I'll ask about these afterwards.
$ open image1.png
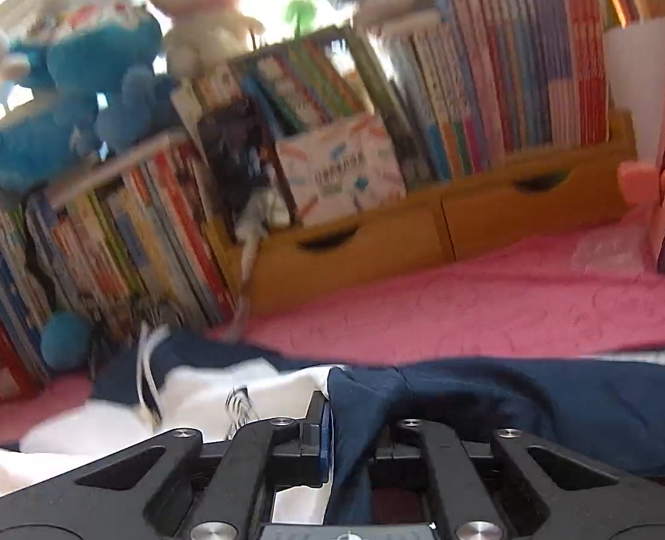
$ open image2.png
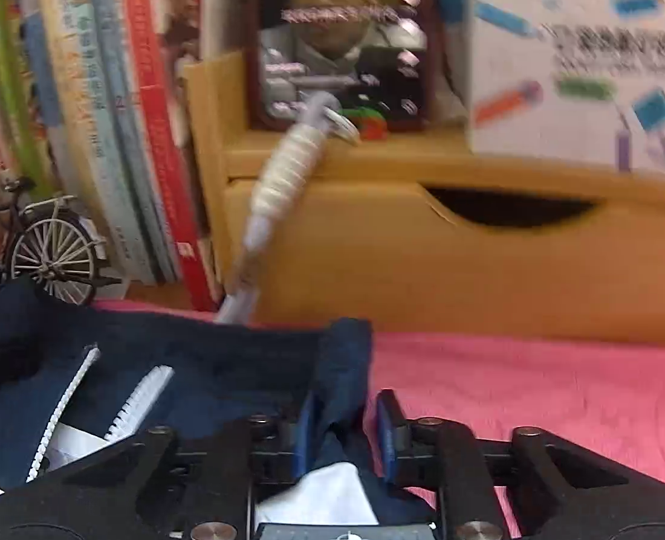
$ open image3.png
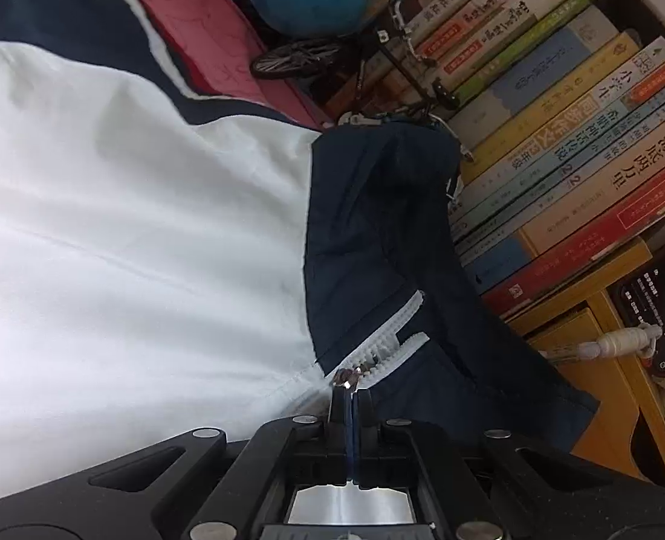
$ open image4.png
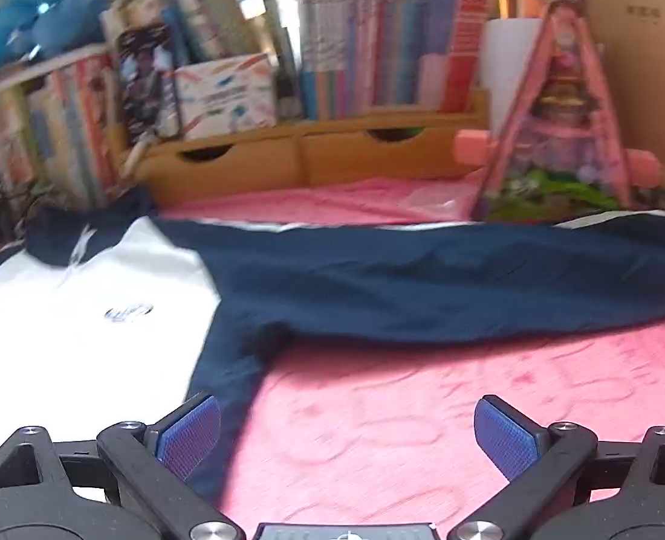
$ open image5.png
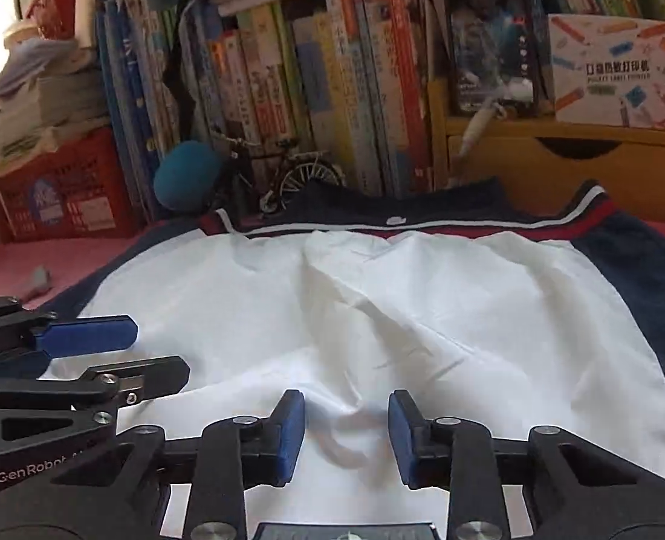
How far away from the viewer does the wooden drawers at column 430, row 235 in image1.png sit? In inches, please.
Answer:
19.1in
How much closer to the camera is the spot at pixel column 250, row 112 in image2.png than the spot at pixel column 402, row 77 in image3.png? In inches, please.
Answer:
3.8in
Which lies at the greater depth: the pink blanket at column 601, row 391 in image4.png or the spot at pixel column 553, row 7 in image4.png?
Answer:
the spot at pixel column 553, row 7 in image4.png
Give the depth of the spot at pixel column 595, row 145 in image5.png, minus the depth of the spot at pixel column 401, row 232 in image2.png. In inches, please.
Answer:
6.2in
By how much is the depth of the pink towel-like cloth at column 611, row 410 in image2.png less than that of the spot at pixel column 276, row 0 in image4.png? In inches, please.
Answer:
14.2in
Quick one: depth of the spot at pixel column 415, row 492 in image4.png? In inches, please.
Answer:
8.3in
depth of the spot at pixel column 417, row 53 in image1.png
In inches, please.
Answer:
17.6in
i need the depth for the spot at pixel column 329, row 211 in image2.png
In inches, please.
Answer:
7.0in
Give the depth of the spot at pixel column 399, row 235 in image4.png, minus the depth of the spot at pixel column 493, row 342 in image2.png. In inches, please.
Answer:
8.1in
